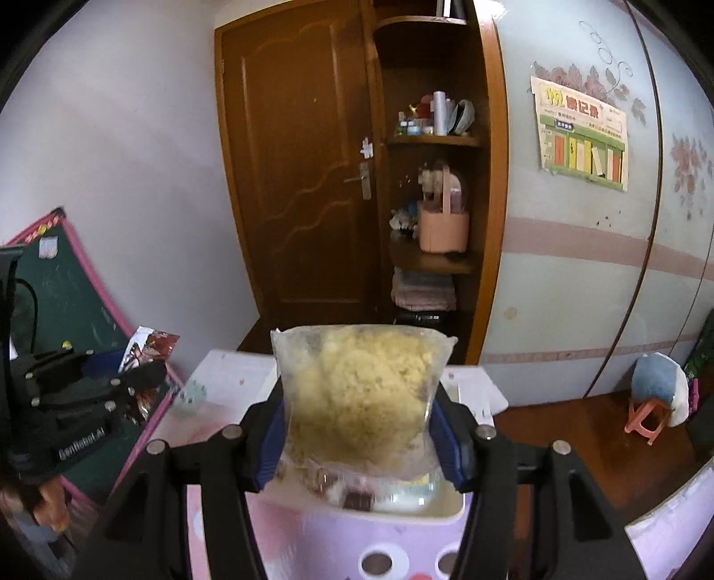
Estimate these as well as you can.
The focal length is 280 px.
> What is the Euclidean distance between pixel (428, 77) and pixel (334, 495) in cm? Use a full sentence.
Pixel (428, 77) and pixel (334, 495) sit about 151 cm from each other.
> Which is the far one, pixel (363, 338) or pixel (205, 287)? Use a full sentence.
Between pixel (363, 338) and pixel (205, 287), the greater distance from the camera belongs to pixel (205, 287).
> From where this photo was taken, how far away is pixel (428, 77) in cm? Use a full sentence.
The distance from the camera to pixel (428, 77) is 90 cm.
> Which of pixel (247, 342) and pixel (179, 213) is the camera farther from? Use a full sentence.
Checking pixel (247, 342) against pixel (179, 213), the farther from the camera turns out to be pixel (247, 342).
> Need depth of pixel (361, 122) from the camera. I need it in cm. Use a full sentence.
Relative to the camera, pixel (361, 122) sits at a depth of 111 cm.
